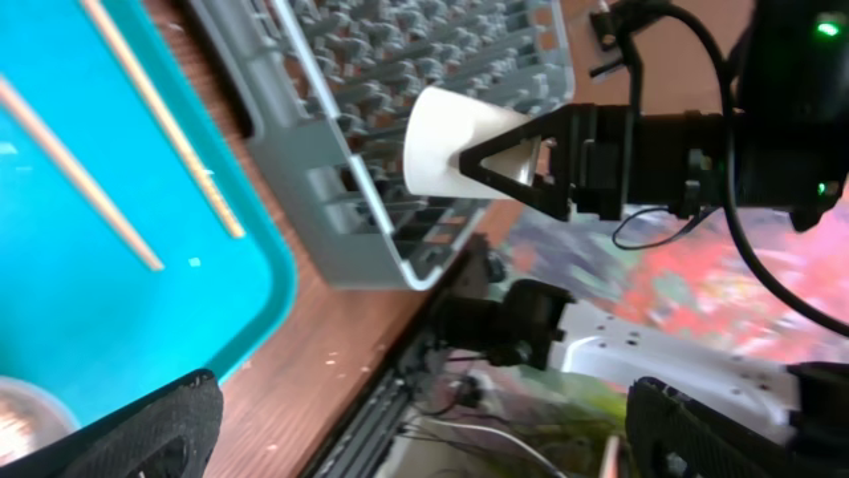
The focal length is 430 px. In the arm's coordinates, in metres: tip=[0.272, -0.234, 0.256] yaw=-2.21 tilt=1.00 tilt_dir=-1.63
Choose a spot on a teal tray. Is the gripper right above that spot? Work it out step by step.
Teal tray: at (113, 325)
Where the gripper would land: (71, 298)
Error right in the picture ≈ 0.022 m
Error up in the picture ≈ -0.019 m
Picture right, in the arm's axes = (cos(yaw), sin(yaw)) = (cos(-2.21), sin(-2.21)) = (-0.597, -0.803)
Picture up, in the arm's axes = (-sin(yaw), cos(yaw)) = (0.803, -0.597)
Move = error right × picture right + error up × picture up = 0.022 × (-0.597, -0.803) + (-0.019) × (0.803, -0.597) = (-0.028, -0.006) m
Target = tip + move = (0.272, -0.234) + (-0.028, -0.006) = (0.244, -0.240) m
Length of the move = √((-0.028)² + (-0.006)²) = 0.029 m
Lined up (within 0.02 m)? 0.029 ≥ 0.02, so no
